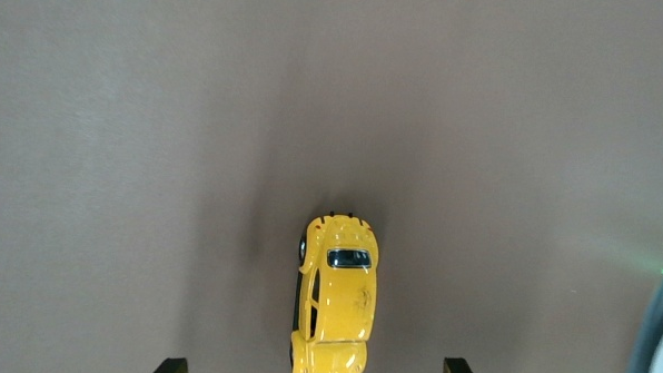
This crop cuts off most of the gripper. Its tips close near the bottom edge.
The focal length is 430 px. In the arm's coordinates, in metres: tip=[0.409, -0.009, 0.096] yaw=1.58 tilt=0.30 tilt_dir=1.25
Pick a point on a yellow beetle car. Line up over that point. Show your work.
Yellow beetle car: pixel (334, 295)
Going straight down, the gripper lands at: (279, 275)
Error right in the picture ≈ 0.025 m
Error up in the picture ≈ -0.002 m
Picture right, in the arm's axes = (cos(yaw), sin(yaw)) = (cos(1.58), sin(1.58)) = (-0.009, 1.000)
Picture up, in the arm's axes = (-sin(yaw), cos(yaw)) = (-1.000, -0.009)
Move = error right * picture right + error up * picture up = 0.025 * (-0.009, 1.000) + (-0.002) * (-1.000, -0.009) = (0.002, 0.025) m
Target = tip + move = (0.409, -0.009) + (0.002, 0.025) = (0.411, 0.016) m
Length of the move = sqrt(0.002^2 + 0.025^2) = 0.025 m
Lined up before moving (within 0.02 m)? 0.025 >= 0.02, so no
